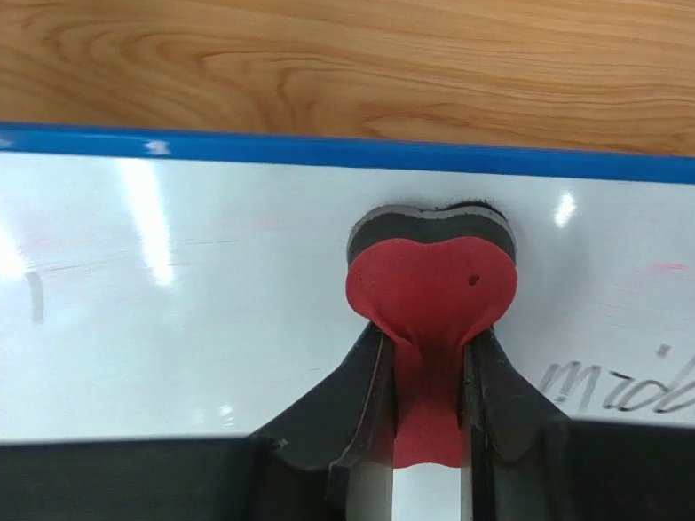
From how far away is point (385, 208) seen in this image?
0.131 metres

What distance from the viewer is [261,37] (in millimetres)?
273

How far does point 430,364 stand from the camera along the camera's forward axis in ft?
0.409

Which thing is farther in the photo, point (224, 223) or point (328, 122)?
point (328, 122)

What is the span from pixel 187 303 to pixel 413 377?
59 mm

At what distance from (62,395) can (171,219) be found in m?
0.065

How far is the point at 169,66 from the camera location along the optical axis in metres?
0.281

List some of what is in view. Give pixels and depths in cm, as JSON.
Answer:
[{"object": "red eraser", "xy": [430, 288], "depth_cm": 11.8}, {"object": "board", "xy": [159, 288], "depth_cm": 14.6}]

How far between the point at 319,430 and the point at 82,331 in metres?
0.095

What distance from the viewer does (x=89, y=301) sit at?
14.9cm

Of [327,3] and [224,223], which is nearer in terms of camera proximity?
[224,223]

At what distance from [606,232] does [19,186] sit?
136 mm

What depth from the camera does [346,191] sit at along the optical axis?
0.429 ft

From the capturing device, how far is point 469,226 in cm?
12.0

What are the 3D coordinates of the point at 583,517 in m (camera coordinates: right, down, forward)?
(0.017, 0.018, 0.038)

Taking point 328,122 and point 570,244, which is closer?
point 570,244

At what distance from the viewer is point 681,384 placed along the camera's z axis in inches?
6.33

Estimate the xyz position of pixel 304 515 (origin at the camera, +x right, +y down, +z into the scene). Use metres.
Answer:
(-0.004, 0.026, 0.058)
